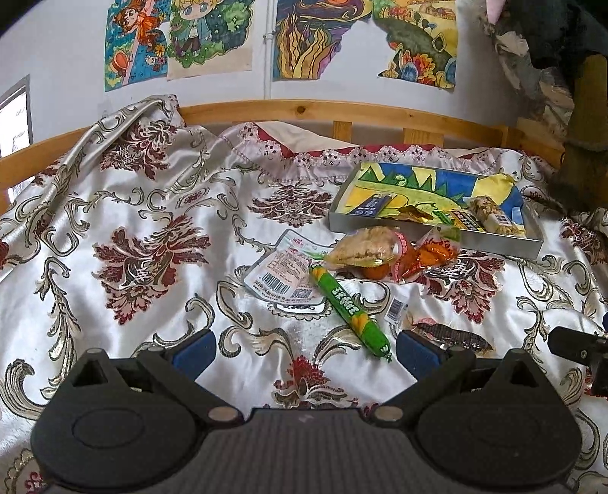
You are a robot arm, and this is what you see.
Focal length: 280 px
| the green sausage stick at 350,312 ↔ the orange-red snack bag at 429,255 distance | 156 millimeters |
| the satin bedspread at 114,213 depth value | 324 millimeters |
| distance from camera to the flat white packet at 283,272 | 329 millimeters |
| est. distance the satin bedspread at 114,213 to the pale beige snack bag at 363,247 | 341 millimeters |
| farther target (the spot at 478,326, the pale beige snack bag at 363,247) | The pale beige snack bag at 363,247 |
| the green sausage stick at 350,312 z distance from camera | 245 millimeters |
